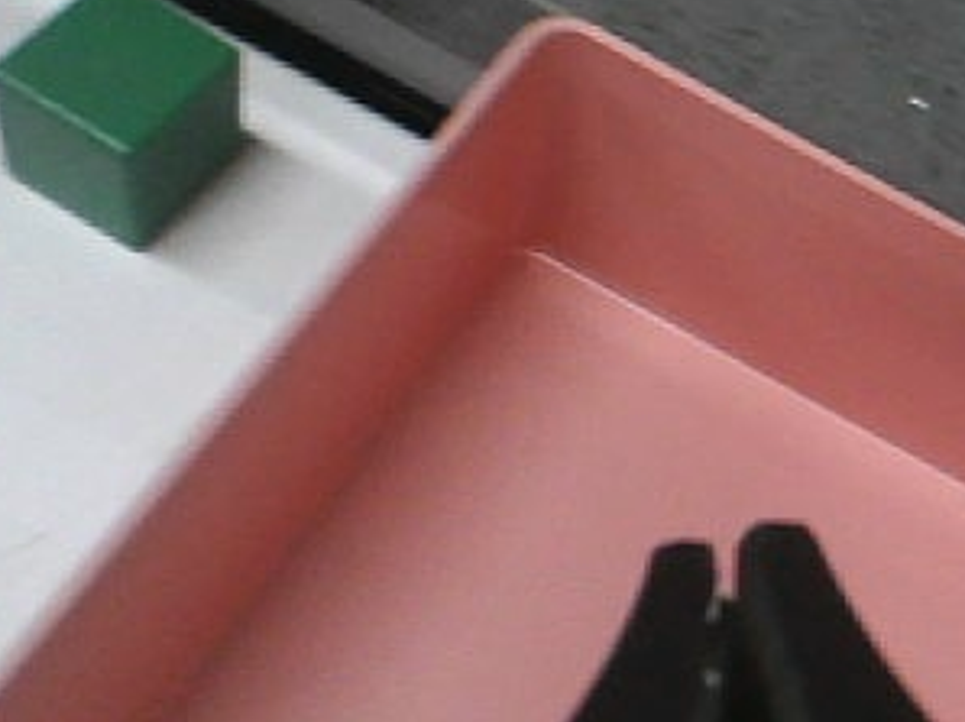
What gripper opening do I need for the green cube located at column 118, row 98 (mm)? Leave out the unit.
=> 63
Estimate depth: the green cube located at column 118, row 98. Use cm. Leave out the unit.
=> 44.5
